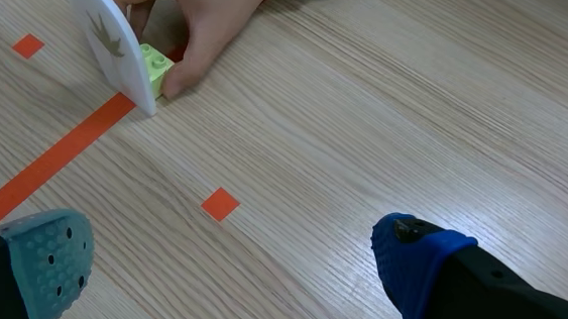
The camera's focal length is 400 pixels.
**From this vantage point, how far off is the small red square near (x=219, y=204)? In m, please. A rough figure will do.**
0.28 m

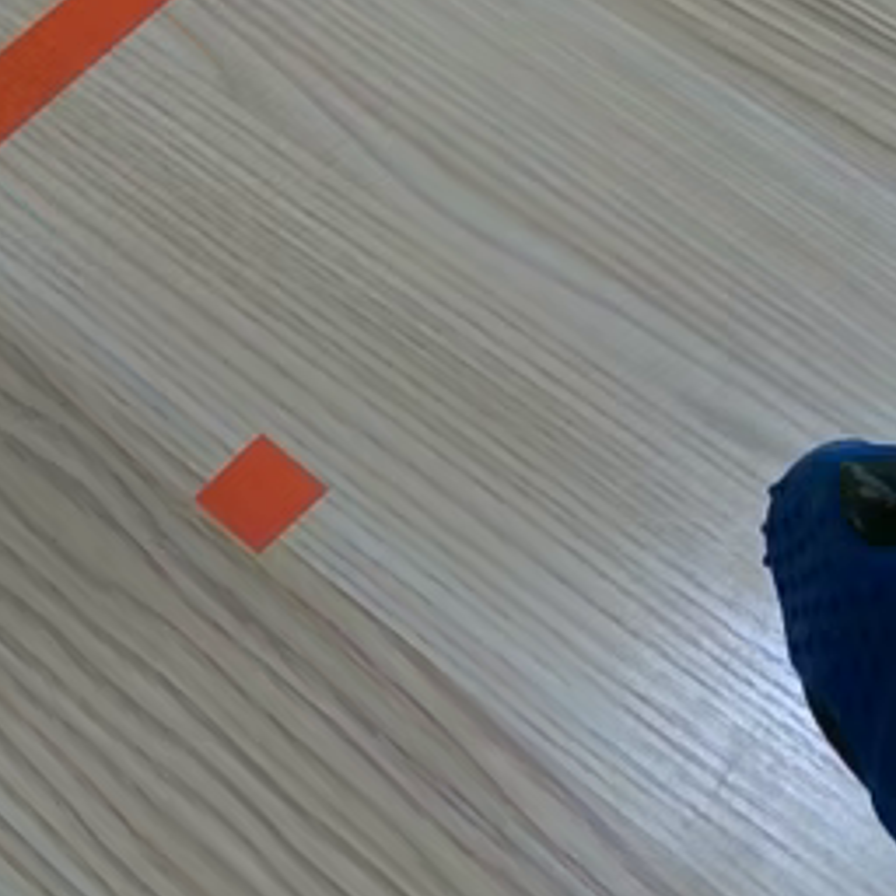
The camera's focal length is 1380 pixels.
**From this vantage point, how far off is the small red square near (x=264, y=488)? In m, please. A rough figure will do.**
0.29 m

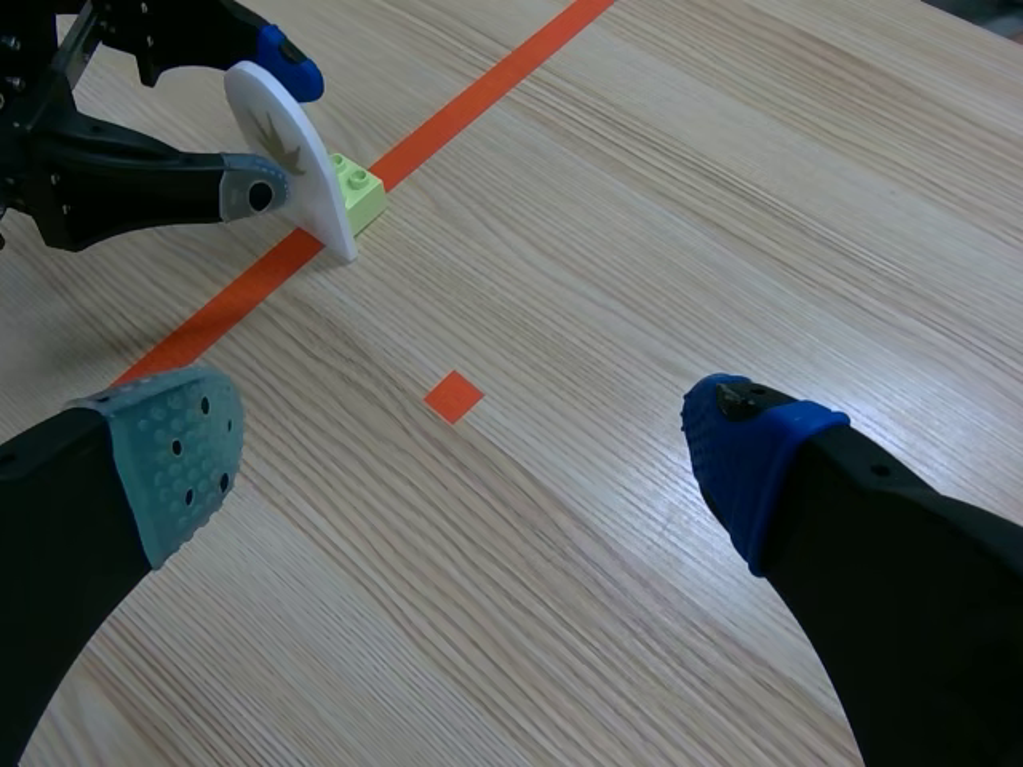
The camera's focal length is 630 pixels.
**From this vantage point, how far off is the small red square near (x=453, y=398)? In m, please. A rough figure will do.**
0.29 m

